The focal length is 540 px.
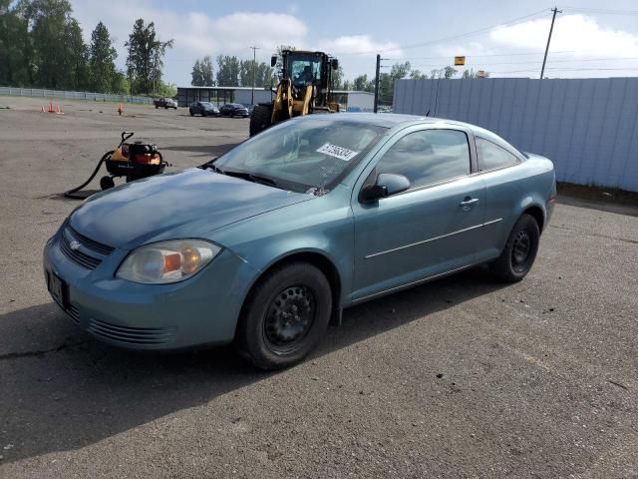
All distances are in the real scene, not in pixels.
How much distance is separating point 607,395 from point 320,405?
181 cm

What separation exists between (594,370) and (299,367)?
79.1 inches

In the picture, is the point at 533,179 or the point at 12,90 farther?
the point at 12,90

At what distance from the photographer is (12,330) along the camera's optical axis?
12.0ft

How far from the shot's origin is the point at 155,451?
256 centimetres

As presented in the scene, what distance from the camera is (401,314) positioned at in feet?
14.3

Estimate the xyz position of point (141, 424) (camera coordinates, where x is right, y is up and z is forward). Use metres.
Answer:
(-0.92, -0.95, 2.76)

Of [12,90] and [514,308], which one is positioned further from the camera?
[12,90]

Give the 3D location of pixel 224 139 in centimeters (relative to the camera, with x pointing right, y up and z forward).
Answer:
(-413, 440, 2355)

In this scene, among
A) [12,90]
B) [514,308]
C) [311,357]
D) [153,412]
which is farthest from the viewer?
[12,90]

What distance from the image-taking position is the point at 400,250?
152 inches

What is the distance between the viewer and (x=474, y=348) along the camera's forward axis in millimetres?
3855

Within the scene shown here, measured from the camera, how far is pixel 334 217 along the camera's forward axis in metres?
3.43

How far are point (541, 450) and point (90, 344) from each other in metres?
2.77

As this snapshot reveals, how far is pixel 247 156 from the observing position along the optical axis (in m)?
4.37

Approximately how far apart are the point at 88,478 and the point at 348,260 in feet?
6.27

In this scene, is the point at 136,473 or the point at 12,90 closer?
the point at 136,473

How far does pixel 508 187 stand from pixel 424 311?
1.38 meters

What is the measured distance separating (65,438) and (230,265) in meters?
1.16

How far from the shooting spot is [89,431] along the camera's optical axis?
105 inches

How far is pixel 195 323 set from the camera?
2906 millimetres

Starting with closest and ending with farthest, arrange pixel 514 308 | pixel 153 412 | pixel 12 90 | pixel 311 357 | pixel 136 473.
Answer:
1. pixel 136 473
2. pixel 153 412
3. pixel 311 357
4. pixel 514 308
5. pixel 12 90

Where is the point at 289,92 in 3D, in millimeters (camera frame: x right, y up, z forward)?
(-899, 4496, 16406)
